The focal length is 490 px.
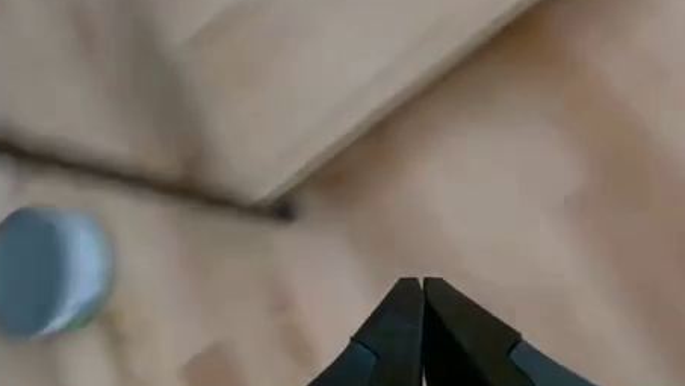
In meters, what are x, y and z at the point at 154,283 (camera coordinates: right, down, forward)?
(-0.123, 0.060, 0.330)

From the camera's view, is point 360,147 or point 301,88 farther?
point 360,147

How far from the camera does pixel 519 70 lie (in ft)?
0.85

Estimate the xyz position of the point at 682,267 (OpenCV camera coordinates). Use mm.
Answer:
(156, 34, 213)

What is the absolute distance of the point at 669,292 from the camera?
8.39 inches

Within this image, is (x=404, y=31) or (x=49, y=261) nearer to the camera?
(x=404, y=31)

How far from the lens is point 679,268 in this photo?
21.3 cm

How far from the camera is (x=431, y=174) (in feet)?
0.88

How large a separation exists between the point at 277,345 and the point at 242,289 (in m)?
0.04

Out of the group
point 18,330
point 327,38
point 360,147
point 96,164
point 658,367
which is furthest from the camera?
point 96,164

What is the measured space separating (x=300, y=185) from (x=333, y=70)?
77 mm

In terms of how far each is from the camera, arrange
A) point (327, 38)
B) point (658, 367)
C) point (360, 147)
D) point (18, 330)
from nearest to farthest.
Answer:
point (658, 367) < point (327, 38) < point (360, 147) < point (18, 330)

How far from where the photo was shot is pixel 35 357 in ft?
1.19

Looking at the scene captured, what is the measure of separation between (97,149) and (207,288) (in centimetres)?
14.6

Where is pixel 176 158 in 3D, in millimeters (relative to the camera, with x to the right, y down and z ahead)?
(-112, -23, 343)

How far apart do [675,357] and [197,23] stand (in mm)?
304

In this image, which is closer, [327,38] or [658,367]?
[658,367]

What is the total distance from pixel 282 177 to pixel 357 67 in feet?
0.22

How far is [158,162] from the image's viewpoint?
0.35 metres

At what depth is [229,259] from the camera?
31.1 cm

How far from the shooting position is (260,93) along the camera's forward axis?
268mm

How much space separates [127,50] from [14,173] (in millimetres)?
138

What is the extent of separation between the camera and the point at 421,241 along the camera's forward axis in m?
0.26
